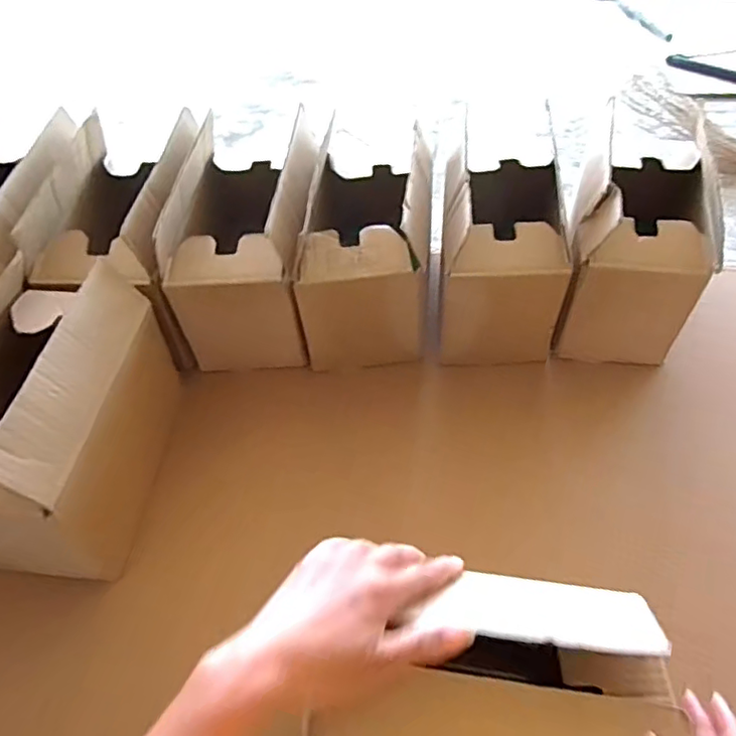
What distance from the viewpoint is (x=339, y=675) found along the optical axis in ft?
1.082

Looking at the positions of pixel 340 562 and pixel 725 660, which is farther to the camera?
pixel 725 660

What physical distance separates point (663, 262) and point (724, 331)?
30.3 centimetres

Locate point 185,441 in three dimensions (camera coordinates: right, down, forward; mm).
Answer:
(-211, 84, 699)

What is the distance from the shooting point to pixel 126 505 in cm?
62.5

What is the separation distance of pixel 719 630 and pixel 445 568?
2.008 ft

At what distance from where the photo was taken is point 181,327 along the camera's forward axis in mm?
693

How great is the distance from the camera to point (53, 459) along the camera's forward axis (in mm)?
478

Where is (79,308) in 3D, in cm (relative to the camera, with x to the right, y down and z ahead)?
(-24.9, -5.2, 51.9)

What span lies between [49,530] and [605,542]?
2.188 feet

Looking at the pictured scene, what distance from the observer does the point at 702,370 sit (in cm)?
83.2

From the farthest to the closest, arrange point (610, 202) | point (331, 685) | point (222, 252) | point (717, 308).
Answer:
1. point (717, 308)
2. point (222, 252)
3. point (610, 202)
4. point (331, 685)

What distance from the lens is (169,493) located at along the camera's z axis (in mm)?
665

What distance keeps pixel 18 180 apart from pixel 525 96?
7.427 feet

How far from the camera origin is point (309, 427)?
2.421 ft

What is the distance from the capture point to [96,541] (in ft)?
1.917

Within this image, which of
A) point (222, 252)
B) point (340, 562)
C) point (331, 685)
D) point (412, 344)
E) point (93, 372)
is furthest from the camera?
point (412, 344)

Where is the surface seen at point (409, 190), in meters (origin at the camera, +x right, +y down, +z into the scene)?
(0.042, -0.180, 0.593)

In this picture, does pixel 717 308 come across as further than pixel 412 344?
Yes

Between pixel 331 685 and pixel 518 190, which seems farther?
pixel 518 190

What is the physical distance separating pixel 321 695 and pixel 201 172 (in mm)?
554

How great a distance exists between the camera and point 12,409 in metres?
0.457

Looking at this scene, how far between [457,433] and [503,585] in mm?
342
